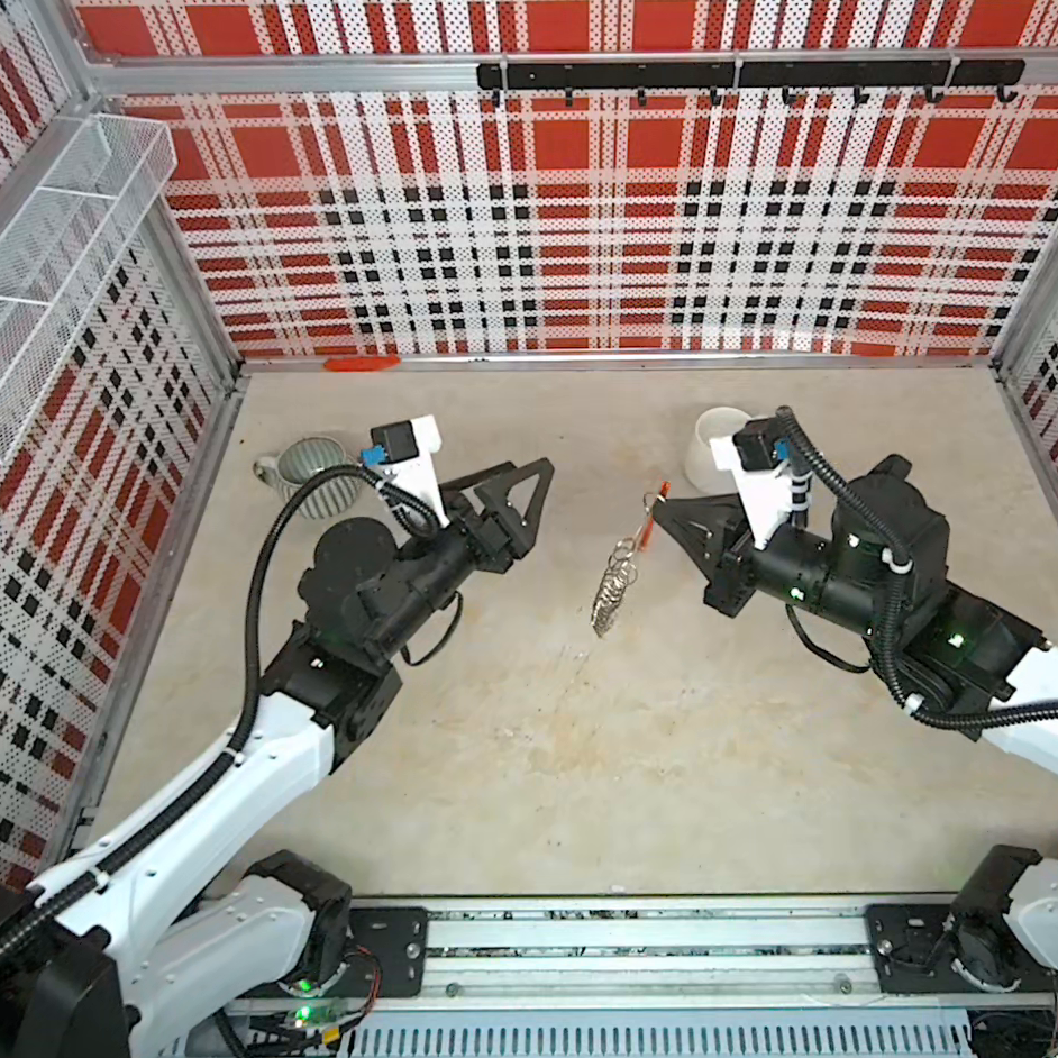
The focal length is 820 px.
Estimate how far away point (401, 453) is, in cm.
64.9
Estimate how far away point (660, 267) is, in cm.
118.4
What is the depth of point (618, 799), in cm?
84.7
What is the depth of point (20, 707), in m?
0.827
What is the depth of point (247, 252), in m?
1.140
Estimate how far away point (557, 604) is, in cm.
98.4
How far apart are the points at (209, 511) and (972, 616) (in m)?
0.928
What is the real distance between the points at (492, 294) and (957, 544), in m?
0.722
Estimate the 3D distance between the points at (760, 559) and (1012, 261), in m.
0.785
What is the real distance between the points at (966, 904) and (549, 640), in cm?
47.6
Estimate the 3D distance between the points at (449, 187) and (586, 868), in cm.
81.6
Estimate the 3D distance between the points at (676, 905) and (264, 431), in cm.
80.8
